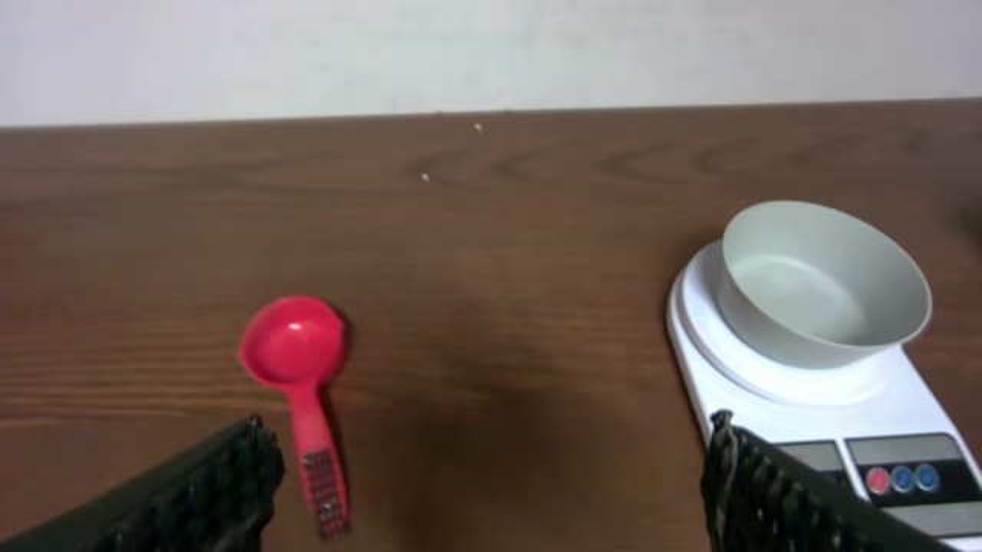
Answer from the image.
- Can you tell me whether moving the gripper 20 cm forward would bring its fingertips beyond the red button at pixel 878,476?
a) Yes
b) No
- a
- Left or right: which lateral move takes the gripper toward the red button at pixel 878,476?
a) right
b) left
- a
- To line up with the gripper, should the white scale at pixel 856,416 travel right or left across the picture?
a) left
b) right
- a
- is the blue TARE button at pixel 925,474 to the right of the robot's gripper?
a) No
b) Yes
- b
